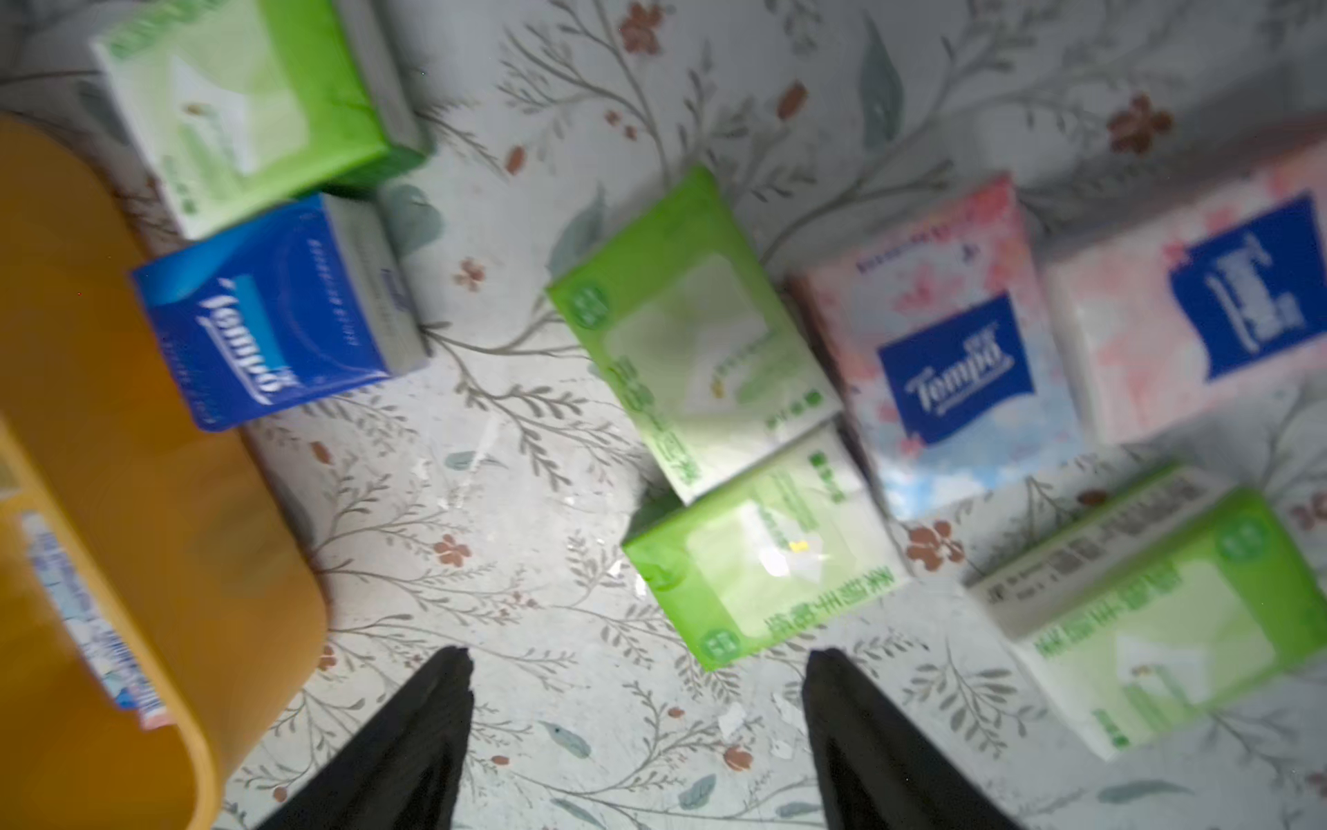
Keeping the green-and-white tissue packet at (679, 321) where it is, which way must the box at (260, 99) be moved to reach it, right or left?
right
Is the green packet at (762, 560) more than 3 cm in width?
yes
Which horizontal direction in the frame leads the green packet at (762, 560) to the box at (260, 99)?
left
